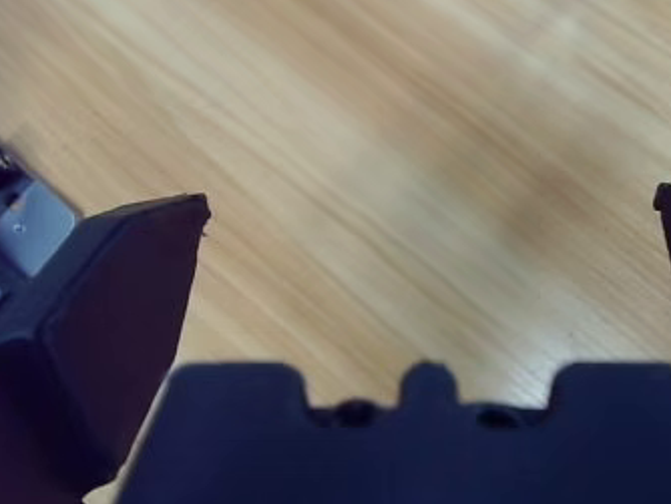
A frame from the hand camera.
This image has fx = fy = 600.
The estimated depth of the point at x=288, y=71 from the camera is 344 millimeters.
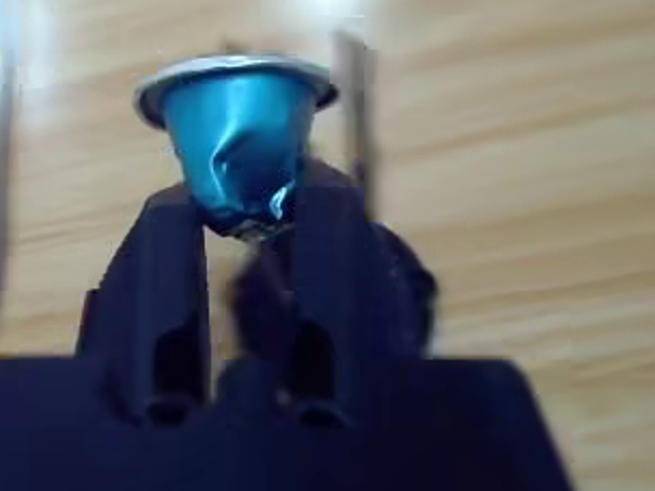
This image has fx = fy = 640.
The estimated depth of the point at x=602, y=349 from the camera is 352 millimeters.
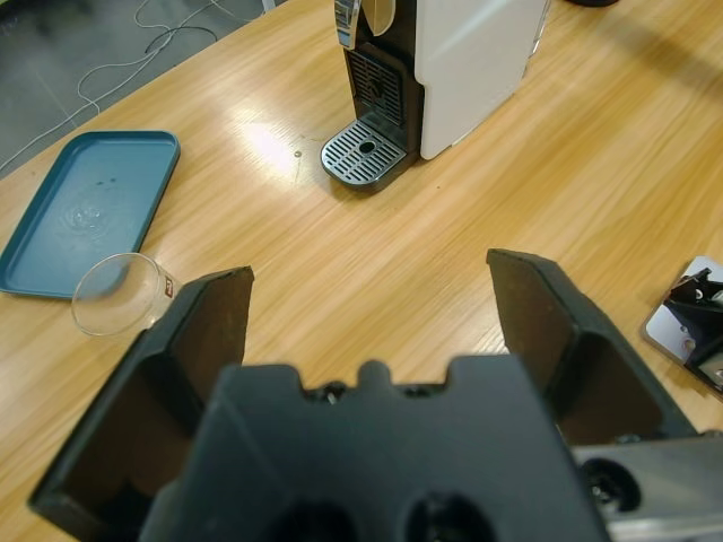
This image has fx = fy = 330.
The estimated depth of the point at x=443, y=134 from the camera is 377 millimeters.
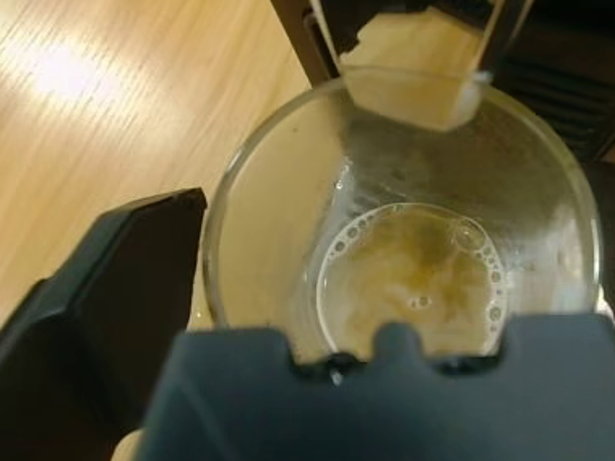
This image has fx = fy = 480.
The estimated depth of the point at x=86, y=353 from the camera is 83 millimeters.
